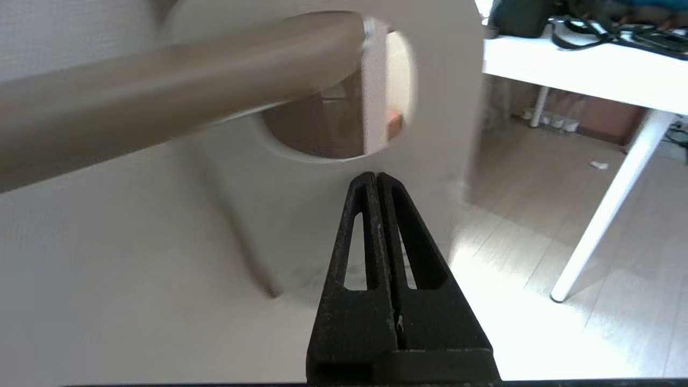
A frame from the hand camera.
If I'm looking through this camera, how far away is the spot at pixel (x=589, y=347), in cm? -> The camera sees the spot at pixel (x=589, y=347) at a depth of 100.4 cm.
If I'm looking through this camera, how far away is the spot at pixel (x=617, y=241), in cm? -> The z-distance from the camera to the spot at pixel (x=617, y=241) is 127.1 cm.
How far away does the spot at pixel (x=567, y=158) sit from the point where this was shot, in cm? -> The camera is separated from the spot at pixel (x=567, y=158) by 164.5 cm.
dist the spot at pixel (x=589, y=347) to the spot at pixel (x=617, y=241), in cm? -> Measured point to point, the spot at pixel (x=589, y=347) and the spot at pixel (x=617, y=241) are 48.2 cm apart.
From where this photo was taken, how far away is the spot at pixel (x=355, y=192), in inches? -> Seen from the camera, the spot at pixel (x=355, y=192) lies at a depth of 4.9 in.
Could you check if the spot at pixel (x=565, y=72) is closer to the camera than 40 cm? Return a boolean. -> False
